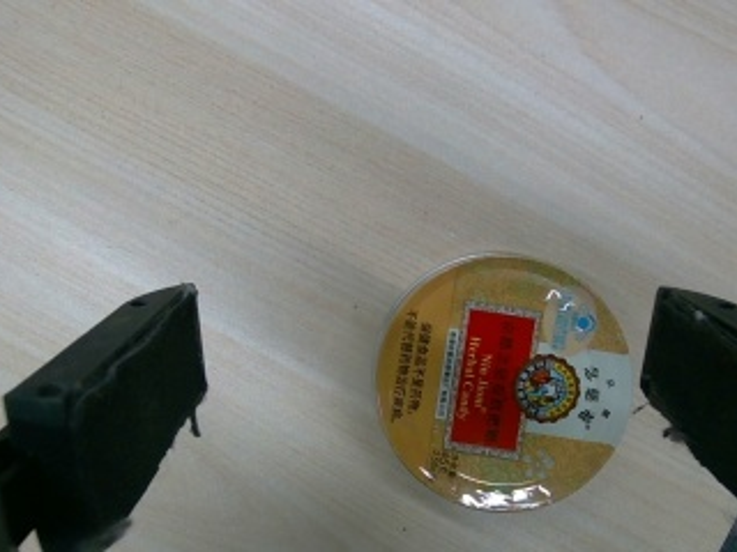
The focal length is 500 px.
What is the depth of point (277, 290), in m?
0.16
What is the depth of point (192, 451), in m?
0.16
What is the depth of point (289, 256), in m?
0.16
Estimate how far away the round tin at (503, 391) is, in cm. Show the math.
Actual size ≈ 6.5 cm
Endpoints: (503, 256), (503, 509)
Size in the image = 509 − 256 = 253 px
Distance from the camera = focal length × actual size / size in the image = 500 × 6.5 / 253 = 12.8 cm
